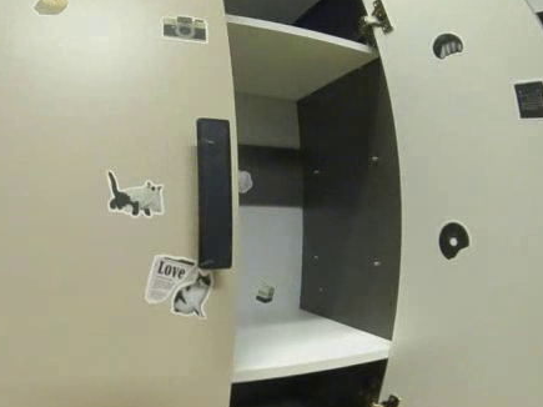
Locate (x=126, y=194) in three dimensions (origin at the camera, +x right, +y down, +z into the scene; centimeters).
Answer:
(-12.3, -1.0, 32.7)

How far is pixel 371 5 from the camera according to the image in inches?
19.58

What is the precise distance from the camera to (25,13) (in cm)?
29.7

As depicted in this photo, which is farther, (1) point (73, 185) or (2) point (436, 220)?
(2) point (436, 220)

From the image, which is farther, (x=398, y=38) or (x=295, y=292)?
(x=295, y=292)

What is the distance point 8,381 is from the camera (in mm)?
263

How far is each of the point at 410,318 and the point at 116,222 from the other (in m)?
0.37

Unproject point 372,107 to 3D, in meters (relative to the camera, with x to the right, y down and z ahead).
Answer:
(0.152, -0.152, 0.548)

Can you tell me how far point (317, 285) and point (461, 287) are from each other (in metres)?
0.33

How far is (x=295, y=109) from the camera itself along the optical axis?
0.75 m

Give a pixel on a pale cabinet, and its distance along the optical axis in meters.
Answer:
[91, 209], 0.311 meters

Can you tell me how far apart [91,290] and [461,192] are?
1.268 ft

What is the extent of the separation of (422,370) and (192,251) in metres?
0.32

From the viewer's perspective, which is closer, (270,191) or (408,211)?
(408,211)

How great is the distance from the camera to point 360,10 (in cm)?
52.8

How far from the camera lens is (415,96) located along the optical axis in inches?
17.93

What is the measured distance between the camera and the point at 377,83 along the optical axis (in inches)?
20.90

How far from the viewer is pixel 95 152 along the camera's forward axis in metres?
0.32
